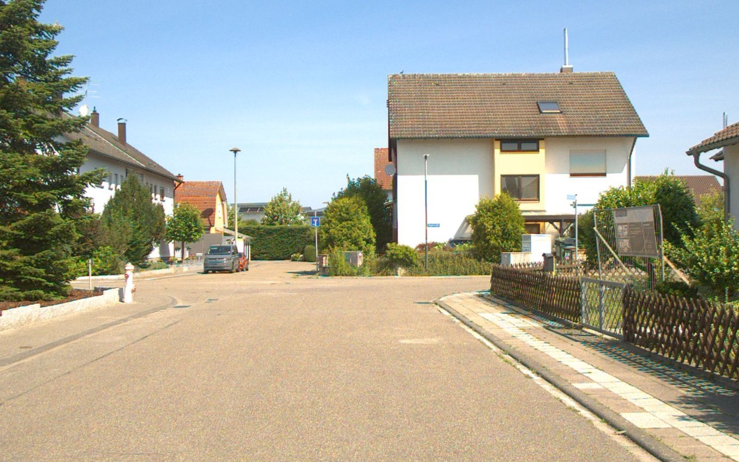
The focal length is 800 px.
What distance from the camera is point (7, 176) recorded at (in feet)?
57.3

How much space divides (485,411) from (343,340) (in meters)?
5.27

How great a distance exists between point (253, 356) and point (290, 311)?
22.6 ft

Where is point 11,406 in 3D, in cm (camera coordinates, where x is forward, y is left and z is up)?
(748, 334, -156)

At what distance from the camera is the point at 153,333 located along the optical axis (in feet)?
45.2

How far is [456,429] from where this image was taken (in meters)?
6.43

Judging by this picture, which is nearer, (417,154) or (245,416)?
(245,416)

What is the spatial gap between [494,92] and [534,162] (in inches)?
235

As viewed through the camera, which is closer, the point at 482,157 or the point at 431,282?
the point at 431,282

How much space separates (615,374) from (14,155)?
44.2 ft

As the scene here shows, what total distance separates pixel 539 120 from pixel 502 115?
2007 millimetres

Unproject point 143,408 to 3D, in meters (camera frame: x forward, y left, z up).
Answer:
(7.14, 2.02, -1.51)

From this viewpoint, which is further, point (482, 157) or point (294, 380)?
point (482, 157)

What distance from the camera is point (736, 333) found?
829 cm

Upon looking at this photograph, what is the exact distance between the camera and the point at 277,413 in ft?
22.9

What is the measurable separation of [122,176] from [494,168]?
23849 millimetres

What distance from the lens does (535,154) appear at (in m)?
42.1

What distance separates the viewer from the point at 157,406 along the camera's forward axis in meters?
7.29

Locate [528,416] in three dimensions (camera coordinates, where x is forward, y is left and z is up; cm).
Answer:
(690, -138, -153)

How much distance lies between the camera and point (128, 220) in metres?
41.6

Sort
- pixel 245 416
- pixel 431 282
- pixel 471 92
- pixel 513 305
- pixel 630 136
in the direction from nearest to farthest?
1. pixel 245 416
2. pixel 513 305
3. pixel 431 282
4. pixel 630 136
5. pixel 471 92

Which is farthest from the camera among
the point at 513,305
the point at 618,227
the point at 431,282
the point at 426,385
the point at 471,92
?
the point at 471,92

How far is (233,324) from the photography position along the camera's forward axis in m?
14.8
